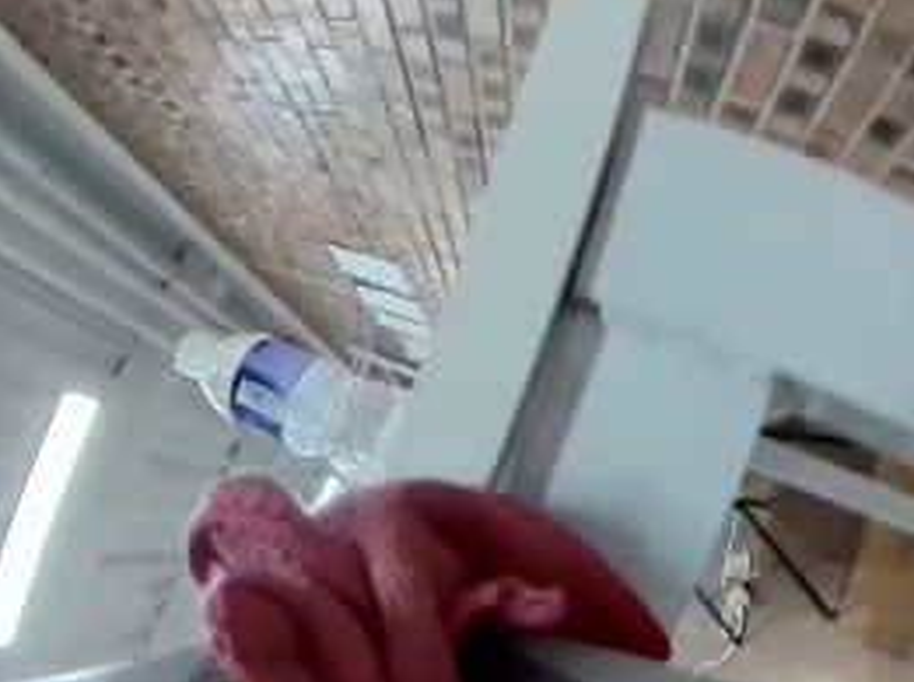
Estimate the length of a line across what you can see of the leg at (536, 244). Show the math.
Real size ≈ 2.3 cm
Edge pixels: (475, 221), (577, 260)
Apparent size = √((577 − 475)² + (260 − 221)²) = 109 px
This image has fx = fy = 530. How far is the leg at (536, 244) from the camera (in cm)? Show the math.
Distance = focal length × real size ÷ apparent size = 530 × 2.3 ÷ 109 = 11.2 cm
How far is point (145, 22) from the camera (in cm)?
91.8
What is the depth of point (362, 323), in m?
2.584
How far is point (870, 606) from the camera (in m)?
0.755
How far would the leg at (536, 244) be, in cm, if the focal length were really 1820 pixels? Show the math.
Distance = focal length × real size ÷ apparent size = 1820 × 2.3 ÷ 109 = 38.4 cm
